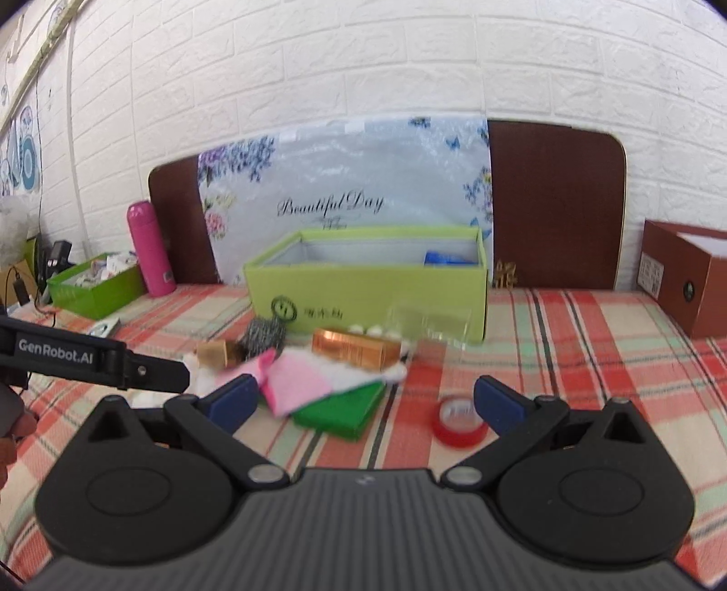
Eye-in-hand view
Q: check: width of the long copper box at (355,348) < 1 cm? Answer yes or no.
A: no
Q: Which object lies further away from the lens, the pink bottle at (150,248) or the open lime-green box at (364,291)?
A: the pink bottle
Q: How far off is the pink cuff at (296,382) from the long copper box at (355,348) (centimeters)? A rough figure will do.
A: 6 cm
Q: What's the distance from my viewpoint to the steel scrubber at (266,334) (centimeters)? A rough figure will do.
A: 35 cm
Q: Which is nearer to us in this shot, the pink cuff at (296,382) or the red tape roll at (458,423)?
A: the red tape roll
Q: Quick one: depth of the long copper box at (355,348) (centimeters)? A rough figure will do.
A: 31 cm
